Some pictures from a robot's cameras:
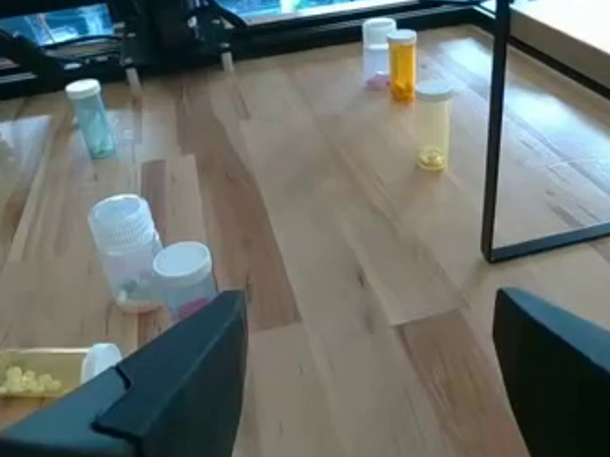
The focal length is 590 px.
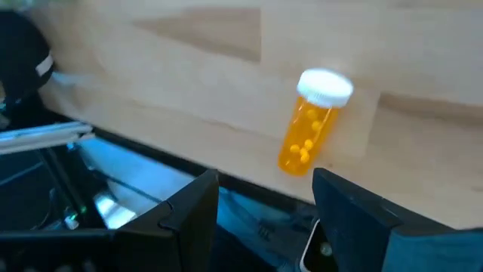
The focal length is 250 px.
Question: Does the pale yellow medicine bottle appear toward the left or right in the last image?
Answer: Right.

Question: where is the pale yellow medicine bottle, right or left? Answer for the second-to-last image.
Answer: Right.

